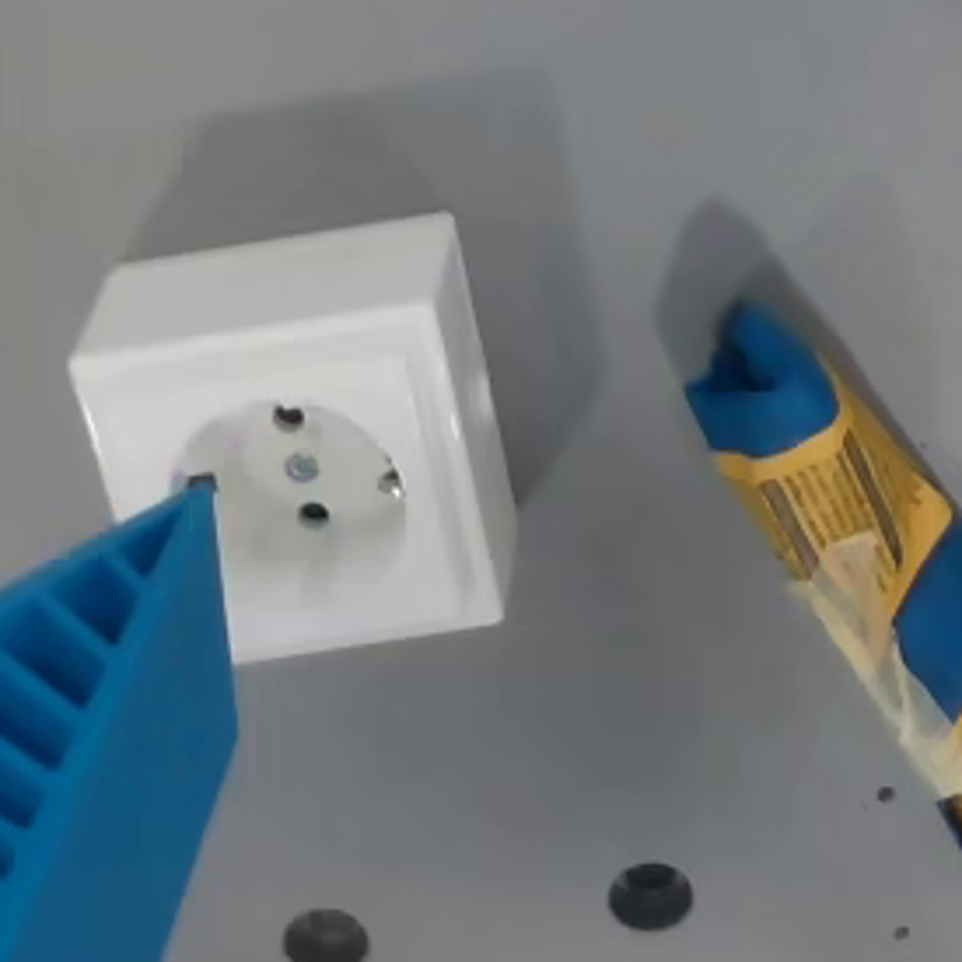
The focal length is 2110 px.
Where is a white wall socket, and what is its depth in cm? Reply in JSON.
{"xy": [306, 372], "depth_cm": 34.3}
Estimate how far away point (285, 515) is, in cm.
37.0
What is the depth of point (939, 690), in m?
0.391
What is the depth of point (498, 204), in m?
0.379
